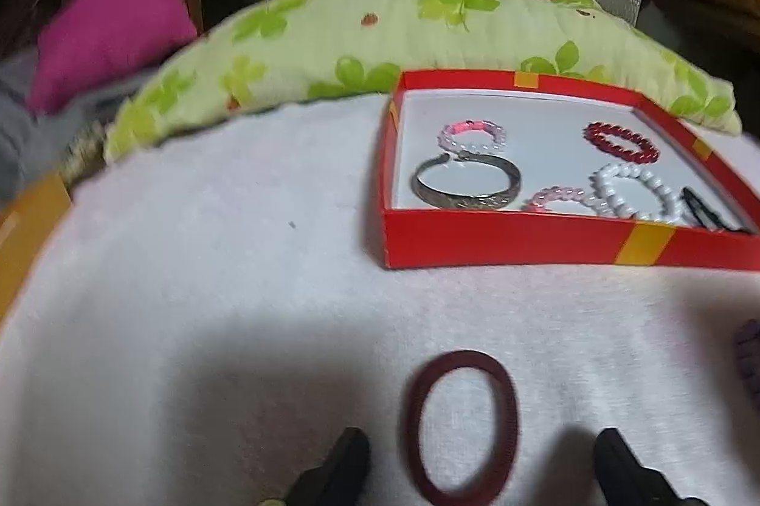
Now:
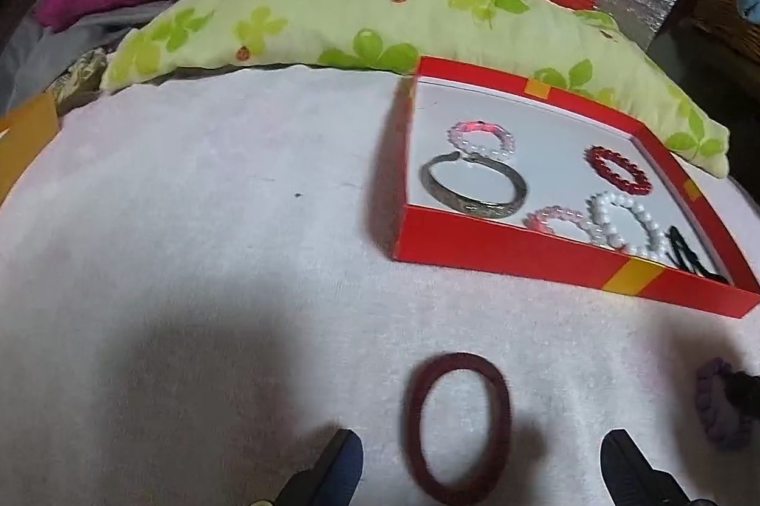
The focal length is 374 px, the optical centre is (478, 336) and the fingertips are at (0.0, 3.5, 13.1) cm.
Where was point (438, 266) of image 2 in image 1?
[434, 268]
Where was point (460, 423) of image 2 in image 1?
[464, 424]
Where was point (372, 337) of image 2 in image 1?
[369, 348]
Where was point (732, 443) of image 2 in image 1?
out of view
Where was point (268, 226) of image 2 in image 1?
[266, 258]
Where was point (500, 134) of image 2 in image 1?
[491, 129]
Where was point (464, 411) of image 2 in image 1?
[468, 411]
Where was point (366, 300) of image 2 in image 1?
[363, 313]
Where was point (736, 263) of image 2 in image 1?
out of view
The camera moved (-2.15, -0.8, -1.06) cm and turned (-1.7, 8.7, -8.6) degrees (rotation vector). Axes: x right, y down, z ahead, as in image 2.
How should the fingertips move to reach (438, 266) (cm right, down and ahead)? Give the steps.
In image 1: (434, 268)
Lens distortion: small
With the camera's turn undone = (434, 268) rotated by (1.7, -8.7, 8.6) degrees = (387, 244)
Disparity in x = 387 - 438 = -51 px
Pixels from centre = 387 - 478 = -91 px
Depth = (focal length × move right - pixels from centre × move ahead) / disparity = (374 × (-2.15) - (-91) × (-1.06)) / (-51) = (-804.1 - 96.46) / (-51) = -900.56 / (-51) = 17.7 cm
Right of the camera = (x - centre x) × depth / focal length = (438 - 478) × 17.7 / 374 = -1.9 cm
Down from the camera = (y - centre y) × depth / focal length = (266 - 336) × 17.7 / 374 = -3.3 cm
From the fingertips = (right, down, depth) - fingertips = (-1.9, -3.3, 17.7) - (0.0, 3.5, 13.1) = (-1.9, -6.8, 4.6) cm
Between the fingers? no
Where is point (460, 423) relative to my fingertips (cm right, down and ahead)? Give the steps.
In image 1: (464, 424)
Lens distortion: small
With the camera's turn undone = (464, 424) rotated by (1.7, -8.7, 8.6) degrees = (394, 407)
Disparity in x = 394 - 460 = -66 px
Pixels from centre = 394 - 478 = -84 px
Depth = (focal length × move right - pixels from centre × move ahead) / disparity = (374 × (-2.15) - (-84) × (-1.06)) / (-66) = (-804.1 - 89.04) / (-66) = -893.14 / (-66) = 13.5 cm
Right of the camera = (x - centre x) × depth / focal length = (460 - 478) × 13.5 / 374 = -0.6 cm
Down from the camera = (y - centre y) × depth / focal length = (423 - 336) × 13.5 / 374 = 3.1 cm
From the fingertips = (right, down, depth) - fingertips = (-0.6, 3.1, 13.5) - (0.0, 3.5, 13.1) = (-0.6, -0.4, 0.4) cm
Between the fingers? maybe
